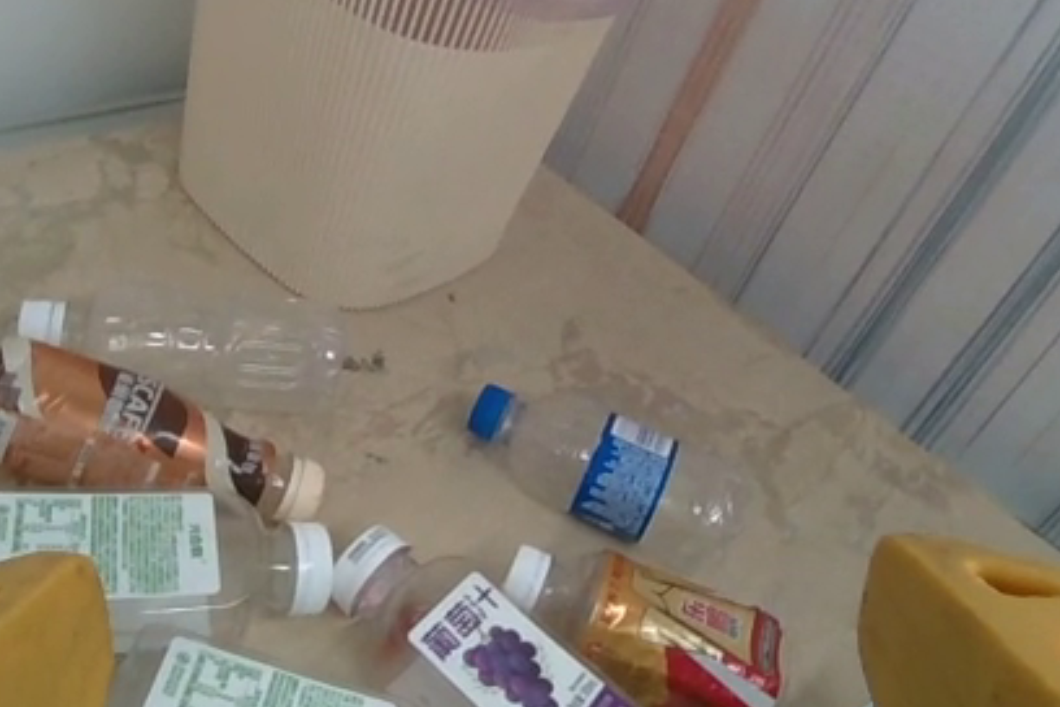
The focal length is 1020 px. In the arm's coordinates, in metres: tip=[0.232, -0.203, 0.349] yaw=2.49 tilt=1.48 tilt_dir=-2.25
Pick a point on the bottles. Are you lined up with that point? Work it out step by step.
Bottles: pixel (518, 669)
Where the gripper would land if it went straight down: below the picture
Offset right in the picture ~ 0.113 m
Offset up in the picture ~ 0.205 m
Picture right, in the arm's axes = (cos(yaw), sin(yaw)) = (cos(2.49), sin(2.49)) = (-0.795, 0.606)
Picture up, in the arm's axes = (-sin(yaw), cos(yaw)) = (-0.606, -0.795)
Move = offset right * picture right + offset up * picture up = 0.113 * (-0.795, 0.606) + 0.205 * (-0.606, -0.795) = (-0.214, -0.094) m
Target = tip + move = (0.232, -0.203) + (-0.214, -0.094) = (0.018, -0.297) m
Distance to move = sqrt((-0.214)**2 + (-0.094)**2) = 0.234 m
Lined up (within 0.02 m)? 0.234 >= 0.02, so no
